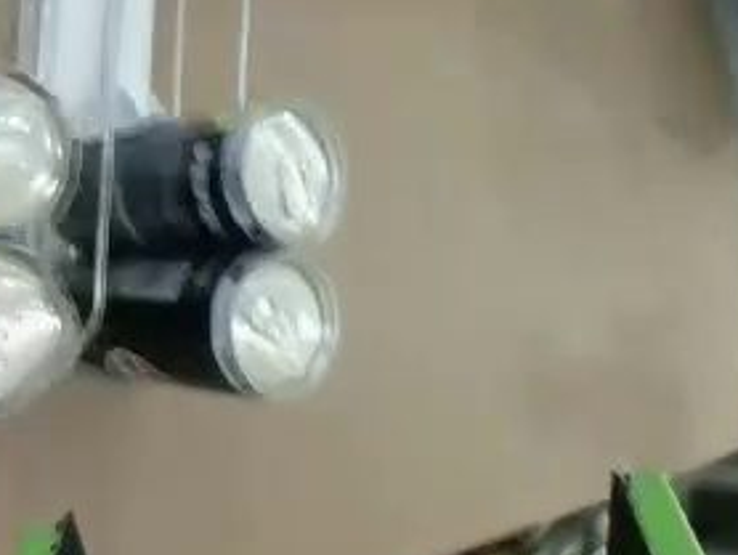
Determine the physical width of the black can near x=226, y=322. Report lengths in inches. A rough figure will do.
about 2 inches

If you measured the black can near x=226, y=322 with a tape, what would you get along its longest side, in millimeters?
about 95 millimeters

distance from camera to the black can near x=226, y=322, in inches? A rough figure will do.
about 13 inches

